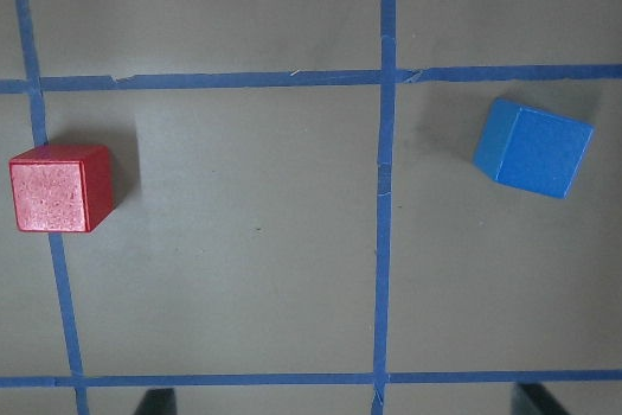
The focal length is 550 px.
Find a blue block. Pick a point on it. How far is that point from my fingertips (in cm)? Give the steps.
Where the fingertips would meet: pixel (340, 397), depth ≈ 16.0 cm
Blue block: pixel (532, 148), depth ≈ 33.8 cm
Forward = object depth − fingertip depth = 33.8 − 16.0 = 17.8 cm
Right of the fingertips ≈ 13.1 cm
Down from the fingertips ≈ -8.9 cm
Total distance = √(forward² + right² + down²) = √(17.8² + 13.1² + (-8.9)²) = 23.8 cm
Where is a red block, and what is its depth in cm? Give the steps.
Pixel: (62, 182)
Edge pixels: (12, 188), (111, 188)
Span in pixels = 111 − 12 = 99 px
Actual span ≈ 6.4 cm
Distance = focal length × actual span / span in pixels = 550 × 6.4 / 99 = 35.6 cm
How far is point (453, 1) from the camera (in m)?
0.362
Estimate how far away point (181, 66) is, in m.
0.377
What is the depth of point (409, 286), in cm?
42.2
